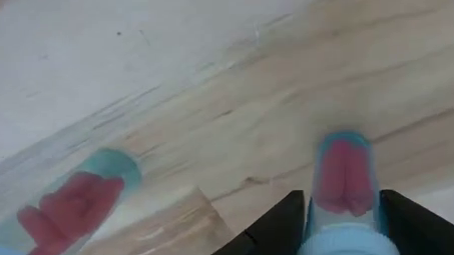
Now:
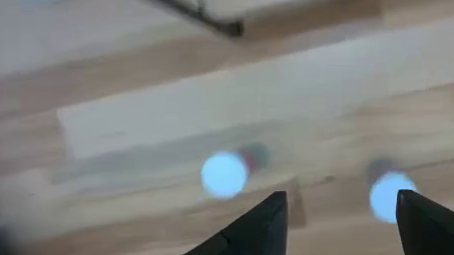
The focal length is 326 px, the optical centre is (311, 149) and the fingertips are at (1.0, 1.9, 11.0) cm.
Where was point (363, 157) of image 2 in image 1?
[303, 133]
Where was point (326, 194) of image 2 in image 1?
[255, 203]
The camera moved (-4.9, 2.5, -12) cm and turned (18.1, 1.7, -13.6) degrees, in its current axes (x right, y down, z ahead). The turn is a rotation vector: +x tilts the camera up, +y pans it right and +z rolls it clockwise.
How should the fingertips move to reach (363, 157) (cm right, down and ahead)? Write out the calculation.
In image 1: (303, 133)
Lens distortion: small
Without the rotation = (303, 133) rotated by (-18.1, -1.7, 13.6) degrees = (284, 234)
Shift in x = 284 - 363 = -79 px
Pixels from centre = 284 - 311 = -27 px
Depth = (focal length * move right - pixels from centre * move ahead) / shift = (326 * (-4.9) - (-27) * (-12)) / (-79) = (-1597.4 - 324) / (-79) = -1921.4 / (-79) = 24.3 cm
Right of the camera = (x - centre x) * depth / focal length = (363 - 311) * 24.3 / 326 = 3.9 cm
Down from the camera = (y - centre y) * depth / focal length = (157 - 149) * 24.3 / 326 = 0.6 cm
Offset = (right, down, depth) - fingertips = (3.9, 0.6, 24.3) - (1.0, 1.9, 11.0) = (2.9, -1.3, 13.3) cm
Would closing now pinch that exact spot? no
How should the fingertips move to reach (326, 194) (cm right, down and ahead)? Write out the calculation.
In image 1: (255, 203)
Lens distortion: small
Without the rotation = (255, 203) rotated by (-18.1, -1.7, 13.6) degrees = (213, 300)
Shift in x = 213 - 326 = -113 px
Pixels from centre = 213 - 311 = -98 px
Depth = (focal length * move right - pixels from centre * move ahead) / shift = (326 * (-4.9) - (-98) * (-12)) / (-113) = (-1597.4 - 1176) / (-113) = -2773.4 / (-113) = 24.5 cm
Right of the camera = (x - centre x) * depth / focal length = (326 - 311) * 24.5 / 326 = 1.1 cm
Down from the camera = (y - centre y) * depth / focal length = (194 - 149) * 24.5 / 326 = 3.4 cm
Offset = (right, down, depth) - fingertips = (1.1, 3.4, 24.5) - (1.0, 1.9, 11.0) = (0.1, 1.5, 13.5) cm
Would closing now pinch that exact spot? no
